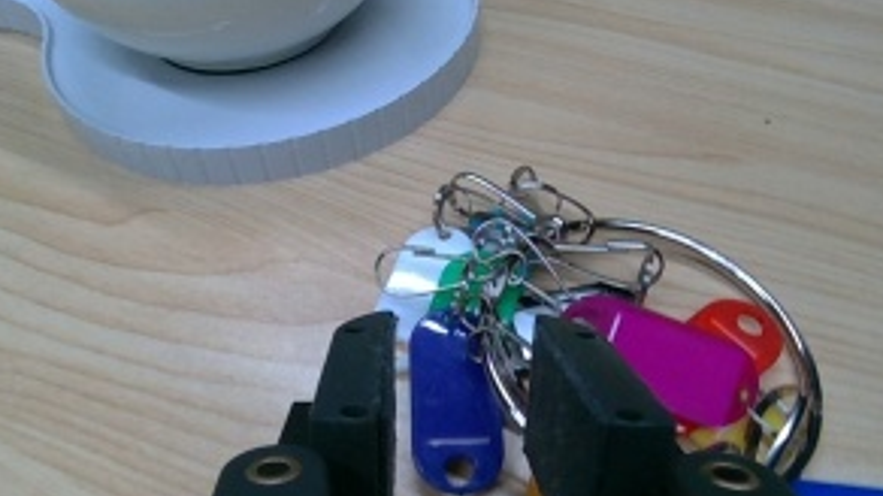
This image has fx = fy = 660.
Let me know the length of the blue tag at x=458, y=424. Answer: Around 46 millimetres
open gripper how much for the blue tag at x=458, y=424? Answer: Around 19 millimetres
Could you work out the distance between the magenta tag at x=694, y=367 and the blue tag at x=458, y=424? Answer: Around 57 millimetres
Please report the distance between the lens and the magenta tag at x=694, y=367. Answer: Around 154 millimetres
